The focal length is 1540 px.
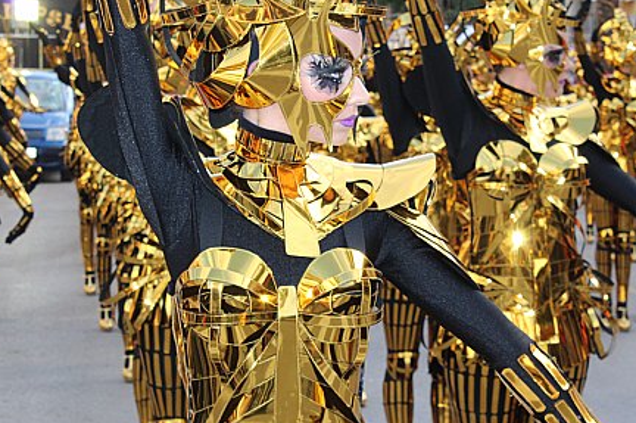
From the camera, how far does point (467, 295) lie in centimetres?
374

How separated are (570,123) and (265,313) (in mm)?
2807

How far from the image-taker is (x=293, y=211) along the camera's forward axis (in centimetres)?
363

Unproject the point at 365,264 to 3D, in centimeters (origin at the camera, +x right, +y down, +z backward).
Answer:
(11, 13, -365)

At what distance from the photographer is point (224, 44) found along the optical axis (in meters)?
3.63

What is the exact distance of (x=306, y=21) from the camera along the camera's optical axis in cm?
356

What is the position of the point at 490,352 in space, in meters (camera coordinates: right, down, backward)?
(0.41, 0.34, -3.70)

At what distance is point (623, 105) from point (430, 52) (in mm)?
8858

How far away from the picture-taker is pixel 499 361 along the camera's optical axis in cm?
369

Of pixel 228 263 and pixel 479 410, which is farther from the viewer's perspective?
pixel 479 410

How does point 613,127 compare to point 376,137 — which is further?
point 613,127

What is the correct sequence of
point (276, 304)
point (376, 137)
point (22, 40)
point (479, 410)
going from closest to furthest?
1. point (276, 304)
2. point (479, 410)
3. point (376, 137)
4. point (22, 40)

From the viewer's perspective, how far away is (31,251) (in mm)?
18705

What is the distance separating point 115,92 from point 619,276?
9621 millimetres

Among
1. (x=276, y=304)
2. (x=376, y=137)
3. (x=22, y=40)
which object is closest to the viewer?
(x=276, y=304)

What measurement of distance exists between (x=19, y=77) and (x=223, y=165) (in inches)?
505

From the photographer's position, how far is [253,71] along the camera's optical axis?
3568 mm

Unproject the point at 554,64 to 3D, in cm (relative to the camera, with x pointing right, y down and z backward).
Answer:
(96, -60, -621)

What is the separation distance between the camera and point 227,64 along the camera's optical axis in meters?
3.60

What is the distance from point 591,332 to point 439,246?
239 cm

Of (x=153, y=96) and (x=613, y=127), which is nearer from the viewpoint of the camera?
(x=153, y=96)

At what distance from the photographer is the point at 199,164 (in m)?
3.64

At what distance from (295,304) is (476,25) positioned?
318cm
